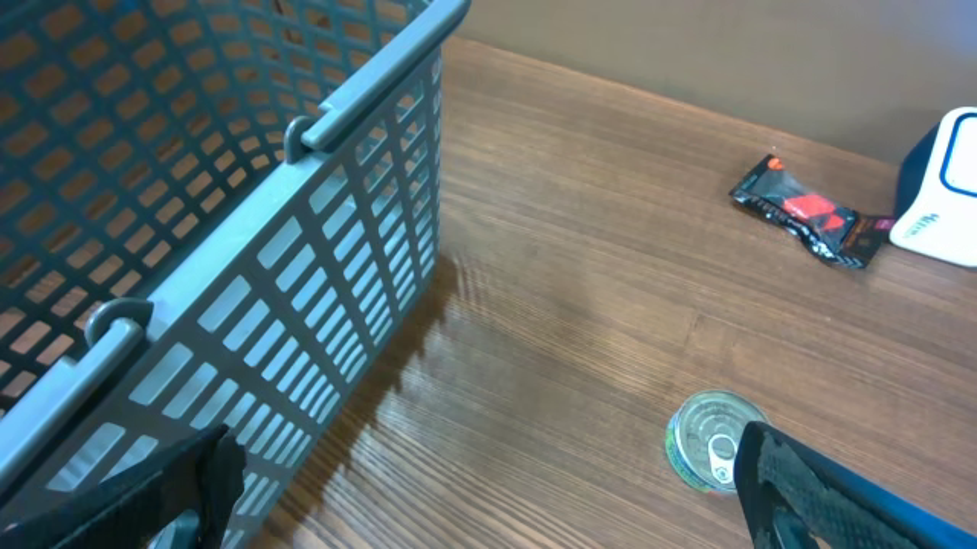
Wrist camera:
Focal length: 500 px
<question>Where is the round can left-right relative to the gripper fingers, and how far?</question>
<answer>right: 0.169 m</answer>
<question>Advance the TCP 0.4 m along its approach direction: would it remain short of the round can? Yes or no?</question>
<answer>no</answer>
